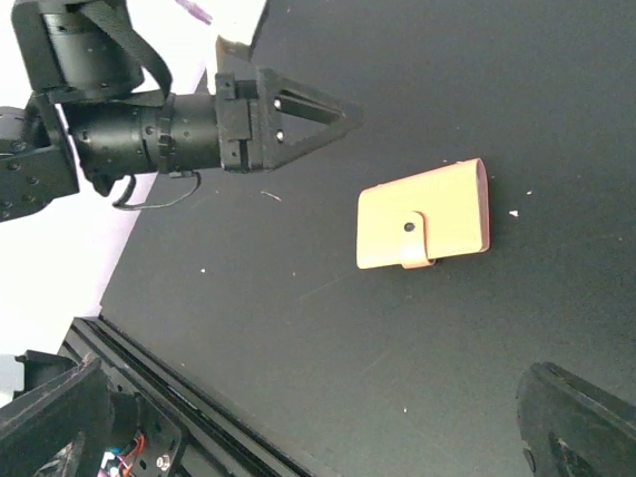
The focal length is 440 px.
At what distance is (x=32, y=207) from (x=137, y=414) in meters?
0.297

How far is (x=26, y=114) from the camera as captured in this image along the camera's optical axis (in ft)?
0.963

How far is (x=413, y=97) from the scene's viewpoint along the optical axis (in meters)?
0.423

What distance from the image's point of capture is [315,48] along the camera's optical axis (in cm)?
56.6

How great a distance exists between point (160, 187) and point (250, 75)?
23.1 centimetres

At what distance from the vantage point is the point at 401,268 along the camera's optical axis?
14.24 inches

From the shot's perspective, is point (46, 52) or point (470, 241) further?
point (470, 241)

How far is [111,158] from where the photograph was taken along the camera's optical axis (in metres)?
0.299

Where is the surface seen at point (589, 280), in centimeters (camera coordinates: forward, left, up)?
(27.3, -16.8, -2.6)

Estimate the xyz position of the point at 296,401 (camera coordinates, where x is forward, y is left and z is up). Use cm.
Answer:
(37.8, 1.8, -14.2)

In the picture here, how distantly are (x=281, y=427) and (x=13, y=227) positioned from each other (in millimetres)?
546

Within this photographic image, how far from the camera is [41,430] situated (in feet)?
0.231

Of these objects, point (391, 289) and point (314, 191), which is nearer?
point (391, 289)

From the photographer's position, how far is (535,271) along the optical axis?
0.968 ft

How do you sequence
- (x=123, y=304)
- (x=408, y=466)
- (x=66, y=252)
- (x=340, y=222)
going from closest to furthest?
1. (x=408, y=466)
2. (x=340, y=222)
3. (x=123, y=304)
4. (x=66, y=252)

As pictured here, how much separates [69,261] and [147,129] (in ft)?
1.731

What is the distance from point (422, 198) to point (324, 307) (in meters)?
0.131

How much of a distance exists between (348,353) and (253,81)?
0.226 meters

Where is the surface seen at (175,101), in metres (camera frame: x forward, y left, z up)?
(0.303, 0.101, 0.096)

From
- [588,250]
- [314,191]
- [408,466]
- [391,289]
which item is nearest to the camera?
[588,250]

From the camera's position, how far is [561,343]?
270mm

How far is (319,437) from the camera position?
0.352 meters

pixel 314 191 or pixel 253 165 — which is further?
pixel 314 191
